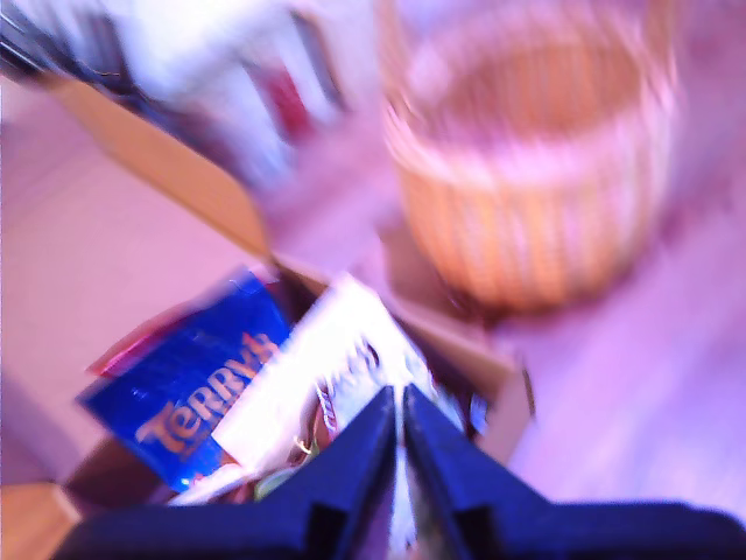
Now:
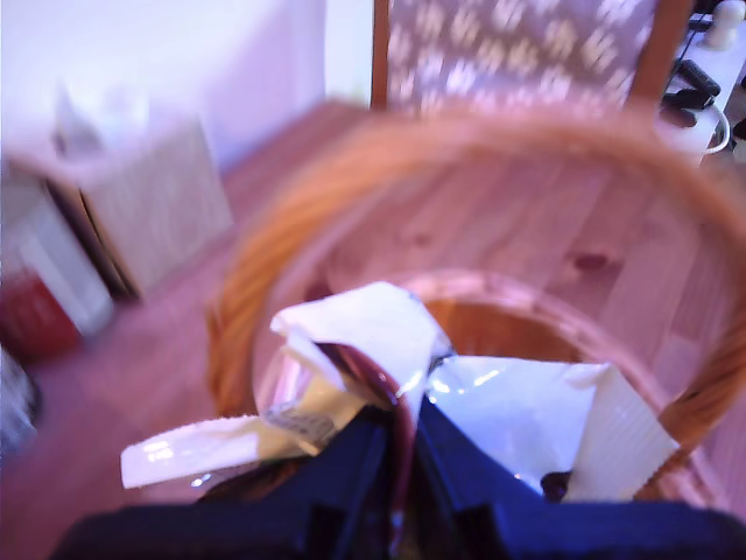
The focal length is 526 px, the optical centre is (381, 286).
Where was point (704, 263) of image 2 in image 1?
out of view
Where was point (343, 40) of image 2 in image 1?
out of view
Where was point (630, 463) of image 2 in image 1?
out of view
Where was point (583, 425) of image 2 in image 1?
out of view
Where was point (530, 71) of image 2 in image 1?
out of view
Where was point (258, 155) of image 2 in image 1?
out of view
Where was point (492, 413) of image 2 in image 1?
out of view
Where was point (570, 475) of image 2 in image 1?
out of view
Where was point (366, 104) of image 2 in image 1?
out of view
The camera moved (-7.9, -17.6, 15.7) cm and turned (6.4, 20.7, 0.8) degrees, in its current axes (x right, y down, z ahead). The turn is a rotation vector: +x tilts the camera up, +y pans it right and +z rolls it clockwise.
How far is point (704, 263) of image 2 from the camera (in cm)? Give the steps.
Same point in image 1: out of view, so can't triangulate
Estimated depth ≈ 44.2 cm
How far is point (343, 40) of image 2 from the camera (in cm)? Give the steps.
Same point in image 1: out of view, so can't triangulate
Estimated depth ≈ 67.9 cm
